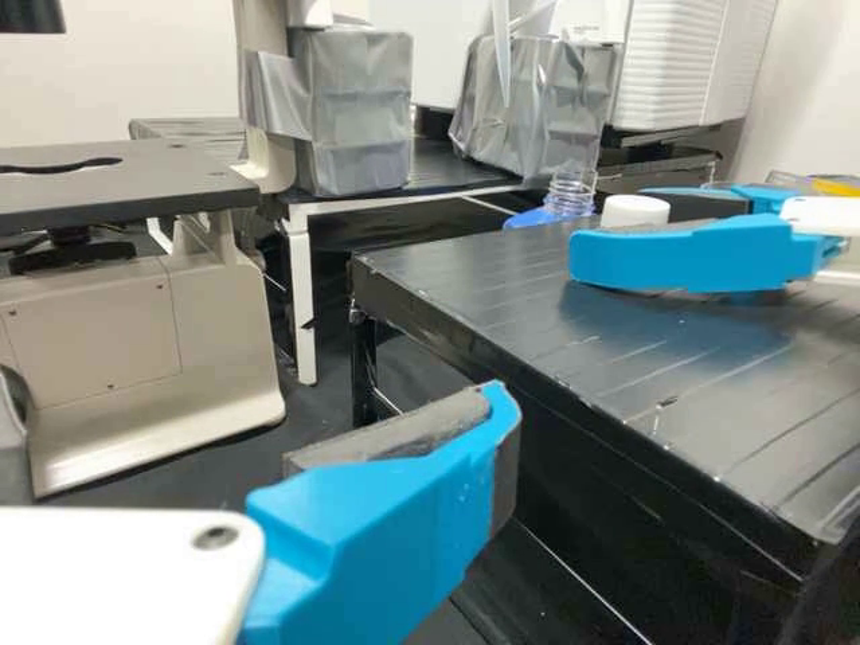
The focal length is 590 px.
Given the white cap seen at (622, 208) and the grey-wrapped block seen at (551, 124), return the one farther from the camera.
The grey-wrapped block.
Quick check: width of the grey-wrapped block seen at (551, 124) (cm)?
~13.9 cm.
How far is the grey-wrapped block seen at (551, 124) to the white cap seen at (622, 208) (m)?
~0.184 m.
